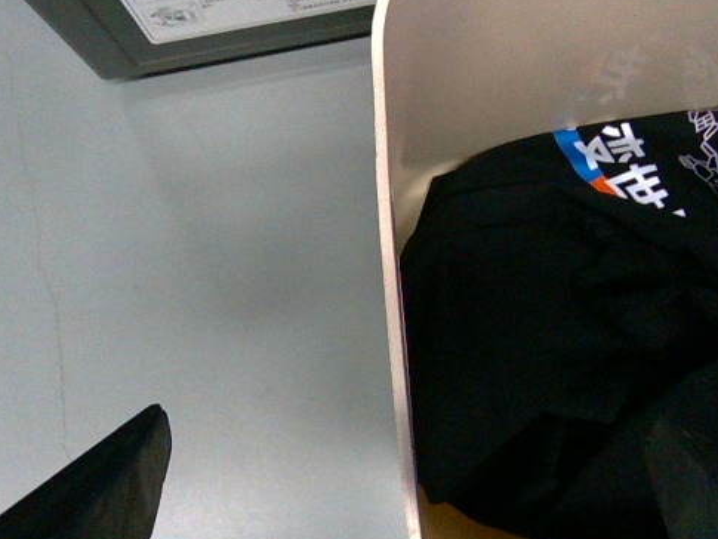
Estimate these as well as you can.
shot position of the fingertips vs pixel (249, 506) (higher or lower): higher
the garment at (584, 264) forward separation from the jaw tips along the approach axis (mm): 218
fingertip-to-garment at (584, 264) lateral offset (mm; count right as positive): 120
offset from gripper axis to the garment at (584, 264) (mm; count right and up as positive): [120, -69]
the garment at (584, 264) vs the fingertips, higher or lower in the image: higher
